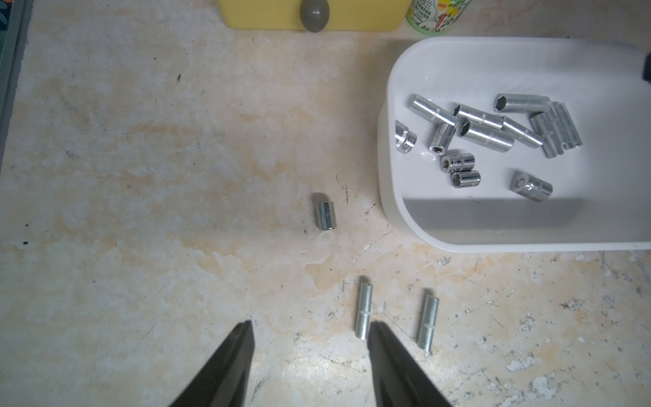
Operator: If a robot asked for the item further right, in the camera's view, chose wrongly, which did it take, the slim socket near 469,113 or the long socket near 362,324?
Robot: The long socket
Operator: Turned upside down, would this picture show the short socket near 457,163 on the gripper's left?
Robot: Yes
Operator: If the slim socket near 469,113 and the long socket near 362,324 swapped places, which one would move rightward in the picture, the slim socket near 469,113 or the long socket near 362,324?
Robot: The long socket
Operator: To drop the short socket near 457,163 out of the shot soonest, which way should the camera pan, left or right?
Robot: Left
